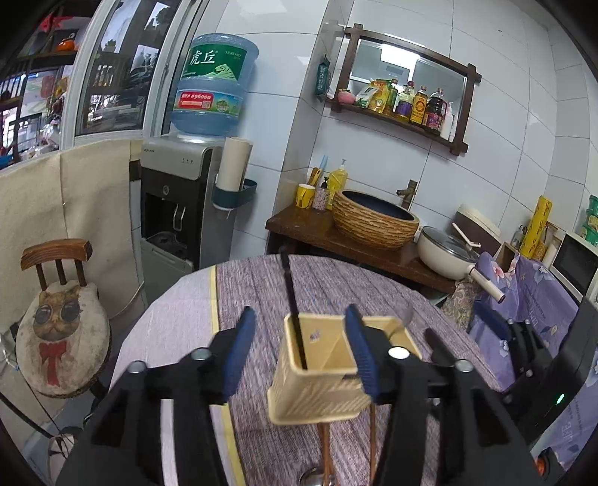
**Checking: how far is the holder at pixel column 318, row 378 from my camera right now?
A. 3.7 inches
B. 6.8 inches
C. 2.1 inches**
B. 6.8 inches

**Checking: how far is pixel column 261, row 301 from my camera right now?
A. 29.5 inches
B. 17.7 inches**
B. 17.7 inches

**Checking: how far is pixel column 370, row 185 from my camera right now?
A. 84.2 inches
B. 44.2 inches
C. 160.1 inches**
B. 44.2 inches

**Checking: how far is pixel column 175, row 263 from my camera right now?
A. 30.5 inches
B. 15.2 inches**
A. 30.5 inches

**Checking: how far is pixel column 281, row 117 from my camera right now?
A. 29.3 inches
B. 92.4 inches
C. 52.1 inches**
A. 29.3 inches

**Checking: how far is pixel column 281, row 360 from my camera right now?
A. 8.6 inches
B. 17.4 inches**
A. 8.6 inches

